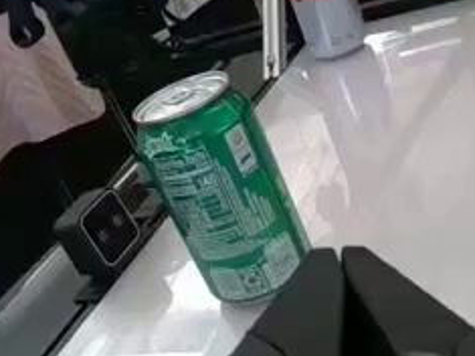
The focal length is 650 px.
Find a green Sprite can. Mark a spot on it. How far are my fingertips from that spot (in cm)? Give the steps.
Where the fingertips would meet: pixel (344, 282), depth ~ 10.9 cm
Green Sprite can: pixel (205, 148), depth ~ 32.6 cm
Forward = object depth - fingertip depth = 32.6 - 10.9 = 21.7 cm
Right of the fingertips ~ -4.9 cm
Down from the fingertips ~ -3.0 cm
Straight-line distance = sqrt(forward**2 + right**2 + down**2) = sqrt(21.7**2 + (-4.9)**2 + (-3.0)**2) = 22.4 cm
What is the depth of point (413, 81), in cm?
54.9
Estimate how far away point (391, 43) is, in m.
0.657
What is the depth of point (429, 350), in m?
0.068
